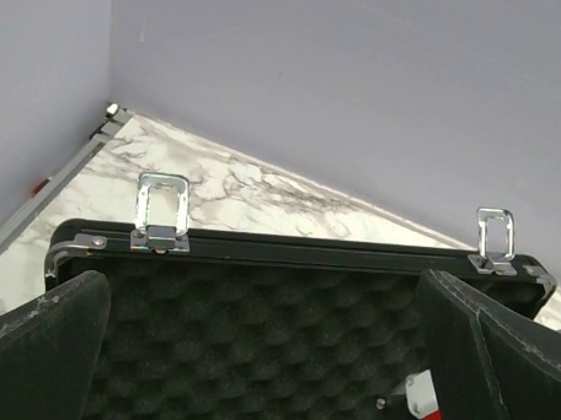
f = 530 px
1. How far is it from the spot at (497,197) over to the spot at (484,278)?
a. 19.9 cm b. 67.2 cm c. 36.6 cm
c. 36.6 cm
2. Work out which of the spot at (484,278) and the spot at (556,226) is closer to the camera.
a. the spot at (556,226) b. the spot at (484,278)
b. the spot at (484,278)
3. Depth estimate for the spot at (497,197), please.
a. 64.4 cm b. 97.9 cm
a. 64.4 cm
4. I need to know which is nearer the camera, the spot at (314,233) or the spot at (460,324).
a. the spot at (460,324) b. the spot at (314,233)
a. the spot at (460,324)
